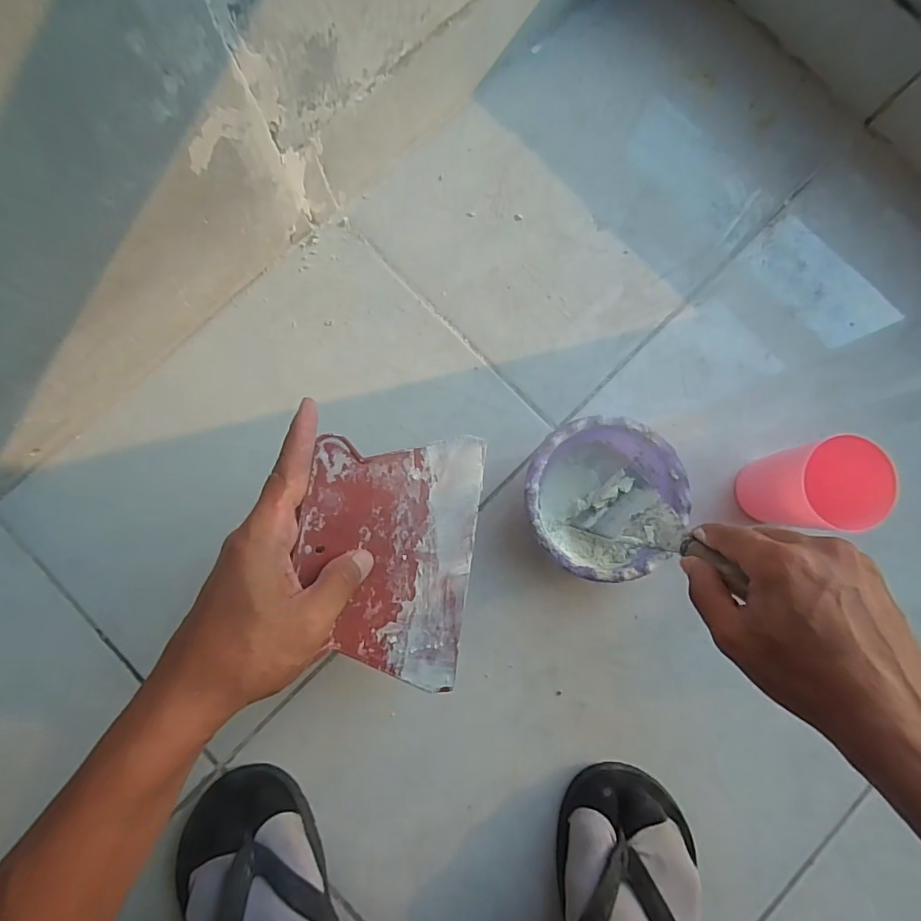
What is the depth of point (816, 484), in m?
0.374
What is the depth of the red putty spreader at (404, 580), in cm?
32.1
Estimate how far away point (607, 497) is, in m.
0.391
